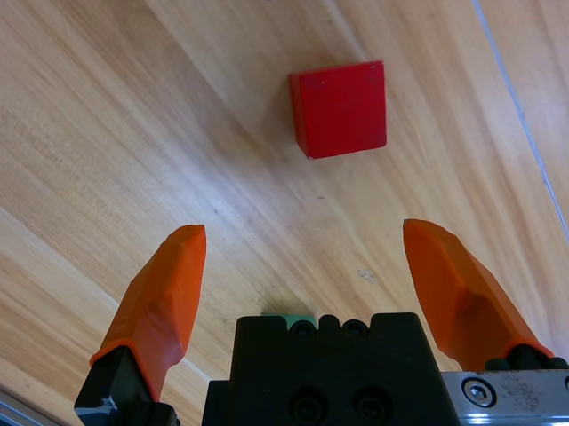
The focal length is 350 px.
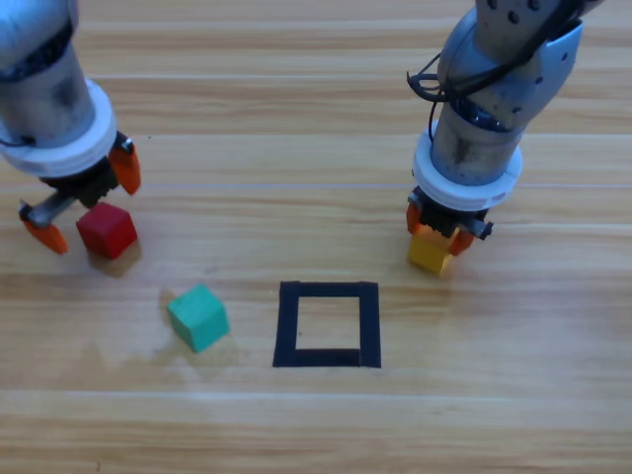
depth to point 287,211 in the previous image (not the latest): 22.4 cm
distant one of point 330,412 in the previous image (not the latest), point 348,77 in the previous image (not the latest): point 348,77 in the previous image (not the latest)
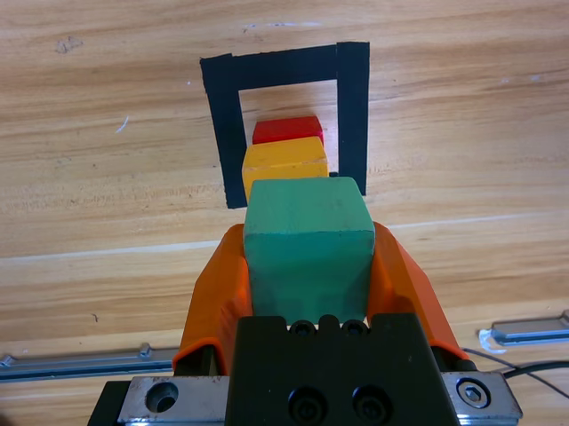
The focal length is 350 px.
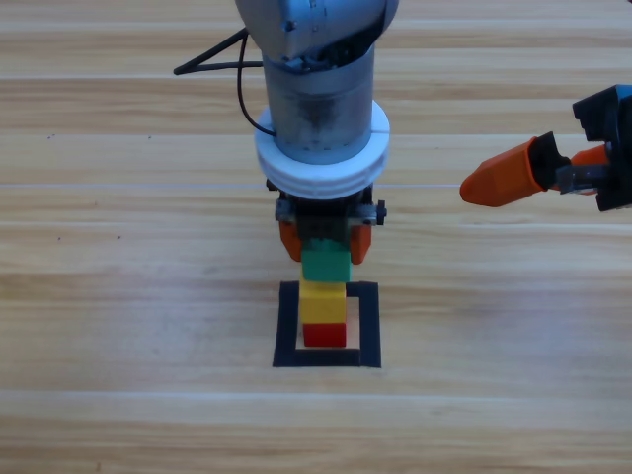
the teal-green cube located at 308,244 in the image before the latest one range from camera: 10.9 cm
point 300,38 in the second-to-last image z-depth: 20.6 cm
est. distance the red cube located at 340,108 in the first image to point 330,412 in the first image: 13.4 cm
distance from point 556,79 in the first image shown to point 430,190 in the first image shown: 9.8 cm
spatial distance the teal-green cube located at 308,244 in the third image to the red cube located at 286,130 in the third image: 11.3 cm
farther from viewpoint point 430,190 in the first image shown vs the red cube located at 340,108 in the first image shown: point 430,190 in the first image shown
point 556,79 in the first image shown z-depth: 21.1 cm
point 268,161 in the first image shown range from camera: 21.0 cm
